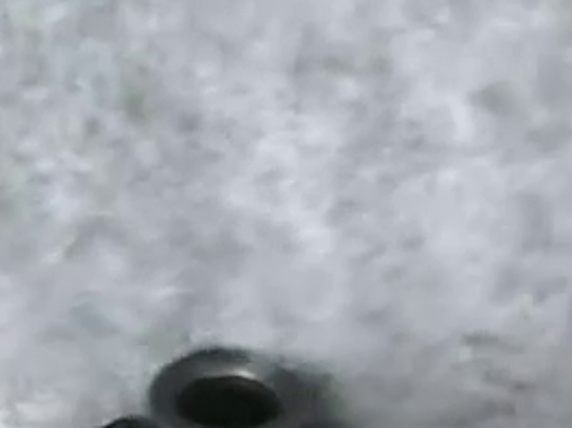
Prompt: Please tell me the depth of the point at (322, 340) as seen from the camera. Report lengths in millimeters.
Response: 110 mm

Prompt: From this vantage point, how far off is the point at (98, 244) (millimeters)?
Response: 106 mm

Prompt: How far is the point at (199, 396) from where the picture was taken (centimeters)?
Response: 10.9 cm

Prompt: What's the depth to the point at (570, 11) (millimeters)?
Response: 95 mm

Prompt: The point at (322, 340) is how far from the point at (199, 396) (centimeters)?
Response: 1.5 cm

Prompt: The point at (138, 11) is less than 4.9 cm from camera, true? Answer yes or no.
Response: No

